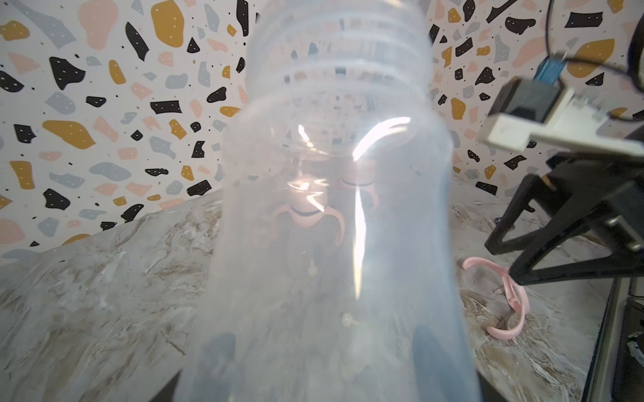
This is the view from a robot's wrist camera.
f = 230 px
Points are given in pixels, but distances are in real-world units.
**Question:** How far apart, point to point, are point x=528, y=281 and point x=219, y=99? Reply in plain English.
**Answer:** 23.6 in

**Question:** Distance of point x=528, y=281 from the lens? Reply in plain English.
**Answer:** Looks like 7.1 in.

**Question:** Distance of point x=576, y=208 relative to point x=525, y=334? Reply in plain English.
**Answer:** 12.0 in or so.

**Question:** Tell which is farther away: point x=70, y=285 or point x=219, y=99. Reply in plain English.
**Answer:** Point x=219, y=99 is further away.

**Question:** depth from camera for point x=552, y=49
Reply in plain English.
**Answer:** Depth: 19.4 in.

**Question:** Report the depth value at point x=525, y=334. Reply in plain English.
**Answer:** It's about 13.9 in away.

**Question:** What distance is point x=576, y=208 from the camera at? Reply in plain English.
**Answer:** Close to 6.3 in.

